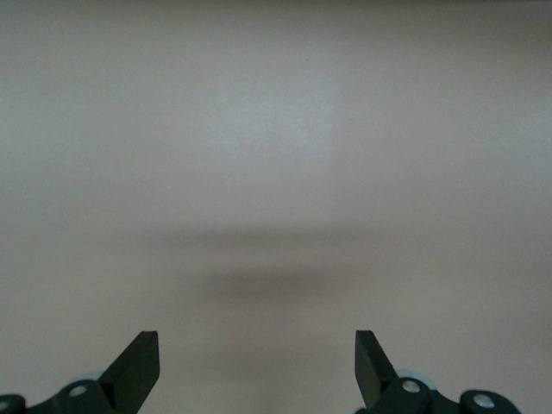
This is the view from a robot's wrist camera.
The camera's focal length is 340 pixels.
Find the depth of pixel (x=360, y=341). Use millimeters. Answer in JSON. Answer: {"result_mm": 141}
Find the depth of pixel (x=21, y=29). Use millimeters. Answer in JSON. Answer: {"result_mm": 533}
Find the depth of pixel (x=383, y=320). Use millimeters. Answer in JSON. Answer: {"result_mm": 601}
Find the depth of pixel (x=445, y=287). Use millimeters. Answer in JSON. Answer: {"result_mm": 597}
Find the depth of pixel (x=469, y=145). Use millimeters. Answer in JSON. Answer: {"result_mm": 570}
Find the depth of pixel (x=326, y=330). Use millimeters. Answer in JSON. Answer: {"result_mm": 601}
